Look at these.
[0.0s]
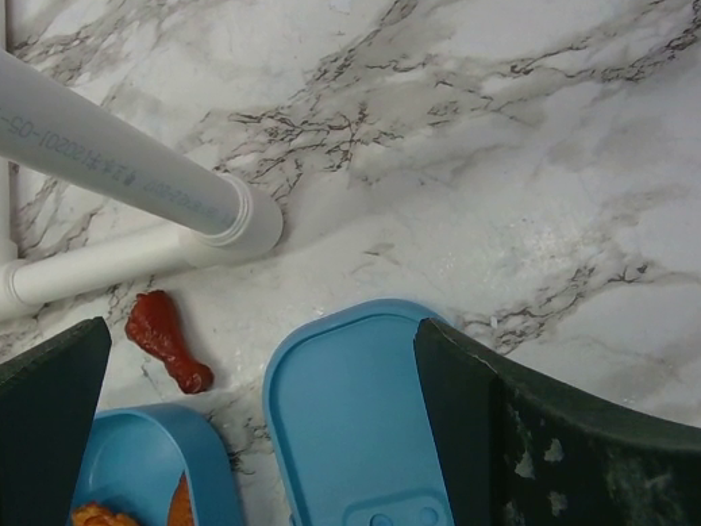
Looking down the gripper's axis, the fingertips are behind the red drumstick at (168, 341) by 2.6 inches.
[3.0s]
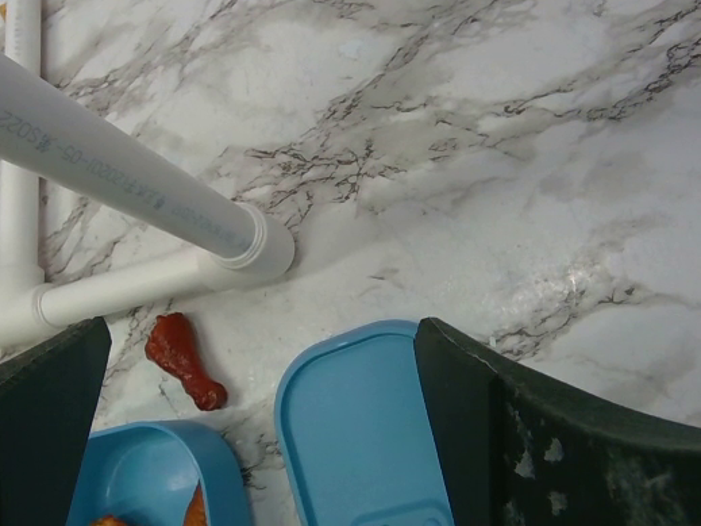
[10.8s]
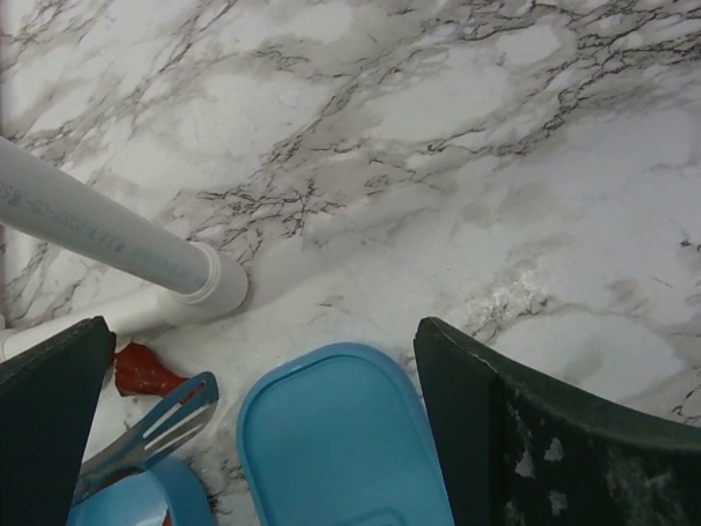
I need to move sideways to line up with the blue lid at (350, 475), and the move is 1.6 inches to the right.
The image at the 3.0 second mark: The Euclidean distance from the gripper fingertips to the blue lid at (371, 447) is 5.2 inches.
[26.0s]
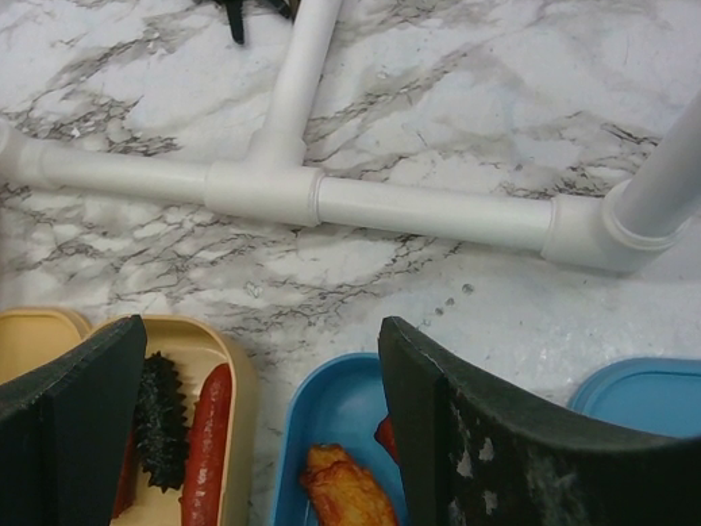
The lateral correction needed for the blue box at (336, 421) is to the right.
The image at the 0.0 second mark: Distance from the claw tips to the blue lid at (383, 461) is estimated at 4.8 inches.
